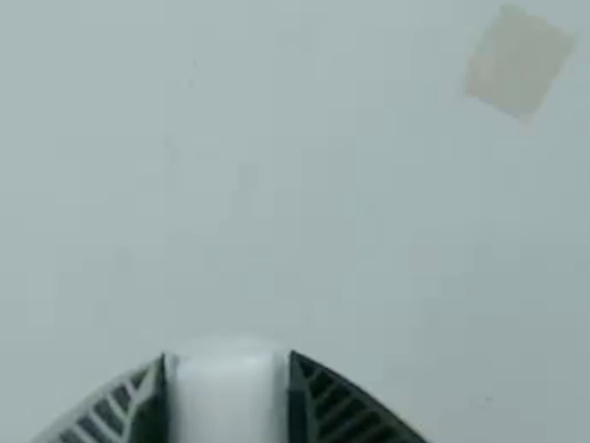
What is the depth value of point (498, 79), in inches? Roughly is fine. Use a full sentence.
In camera coordinates, point (498, 79) has a depth of 20 inches.
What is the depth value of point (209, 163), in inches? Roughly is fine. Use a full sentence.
In camera coordinates, point (209, 163) has a depth of 19 inches.
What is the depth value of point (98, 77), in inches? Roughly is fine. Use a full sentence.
In camera coordinates, point (98, 77) has a depth of 18 inches.
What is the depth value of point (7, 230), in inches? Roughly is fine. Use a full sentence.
In camera coordinates, point (7, 230) has a depth of 19 inches.
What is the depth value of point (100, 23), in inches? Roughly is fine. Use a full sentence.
In camera coordinates, point (100, 23) has a depth of 18 inches.
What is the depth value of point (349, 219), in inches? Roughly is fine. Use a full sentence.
In camera coordinates, point (349, 219) has a depth of 20 inches.
